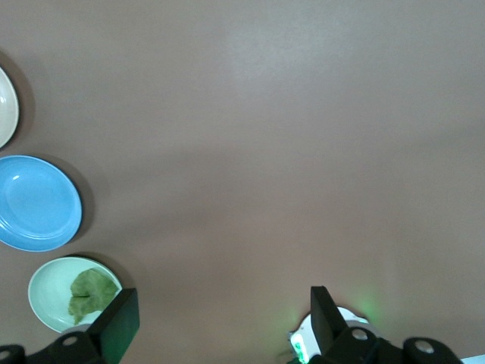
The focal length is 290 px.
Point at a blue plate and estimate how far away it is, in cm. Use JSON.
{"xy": [41, 214], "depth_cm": 58.3}
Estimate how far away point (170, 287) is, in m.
0.657
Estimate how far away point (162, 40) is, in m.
0.512
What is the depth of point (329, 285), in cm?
67.4
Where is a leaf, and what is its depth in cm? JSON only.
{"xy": [93, 290], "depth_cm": 62.4}
